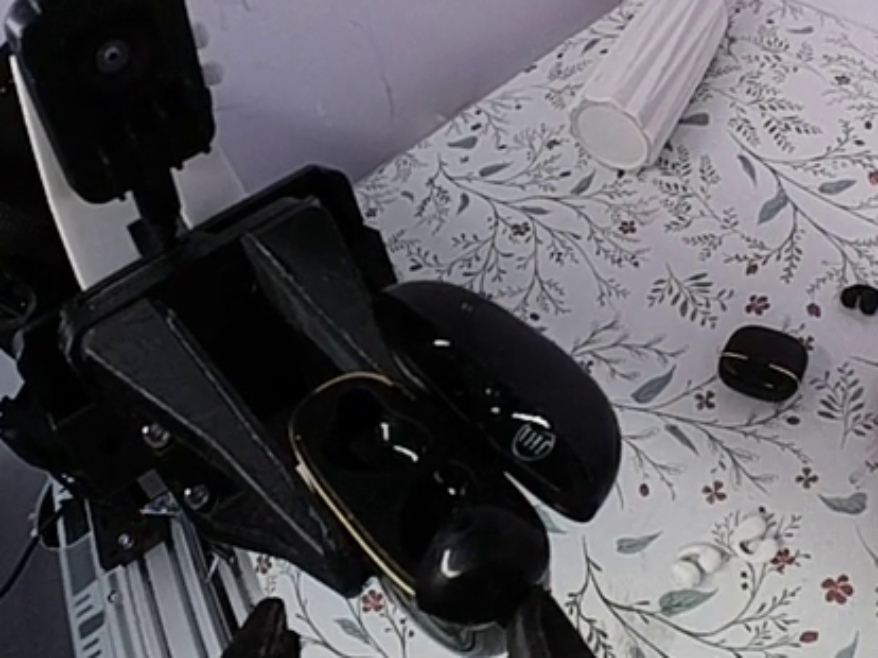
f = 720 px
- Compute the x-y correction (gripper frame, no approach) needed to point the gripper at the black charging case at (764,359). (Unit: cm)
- The sideways and vertical offset from the gripper's axis to the black charging case at (764,359) is 21.9 cm right and 13.2 cm down.
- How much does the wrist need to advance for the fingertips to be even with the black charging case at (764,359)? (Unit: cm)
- The black charging case at (764,359) is 25.8 cm ahead.
